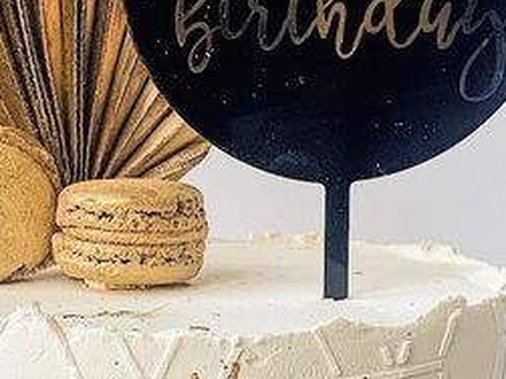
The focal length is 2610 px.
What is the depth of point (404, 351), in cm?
66.2
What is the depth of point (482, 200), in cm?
93.8
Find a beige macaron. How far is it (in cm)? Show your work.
Position in the image: (130, 232)
Endpoints: (55, 232), (206, 230)
Span in the image = √((206 − 55)² + (232 − 230)²) = 151 px
Real span ≈ 4.0 cm
Distance from the camera = focal length × real span / span in the image = 2610 × 4.0 / 151 = 69.1 cm
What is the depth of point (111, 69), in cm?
73.1
